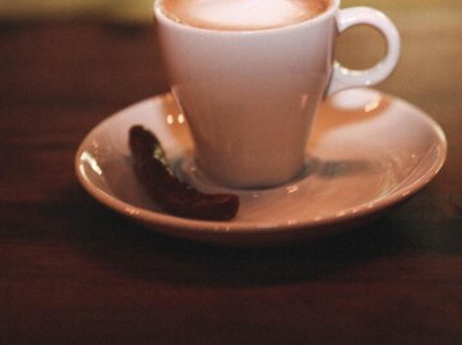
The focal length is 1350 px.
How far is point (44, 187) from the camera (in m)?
0.534
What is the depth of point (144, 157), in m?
0.522
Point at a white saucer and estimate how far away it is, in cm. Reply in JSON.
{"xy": [297, 210], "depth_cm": 51.1}
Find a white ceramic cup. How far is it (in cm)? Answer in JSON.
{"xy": [262, 82], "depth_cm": 50.8}
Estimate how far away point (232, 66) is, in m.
0.502
